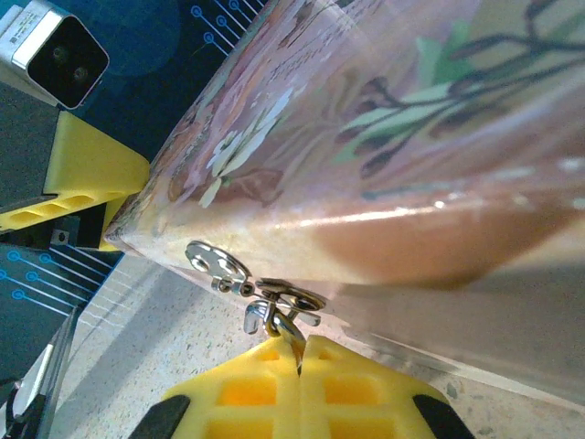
- What is the distance between the metal hasp @ (214,262) and the key @ (293,336), measured point to point?
(A) 8mm (B) 4mm (C) 27mm (D) 15mm
- C
- whats closer to the camera the key @ (293,336) or pixel (430,404)
(A) pixel (430,404) (B) the key @ (293,336)
- A
- distance camera the metal hasp @ (214,262)
(A) 140mm (B) 55mm (C) 88mm (D) 35mm
- C
- Estimate depth: pixel (133,34).
(A) 1207mm (B) 572mm
- B
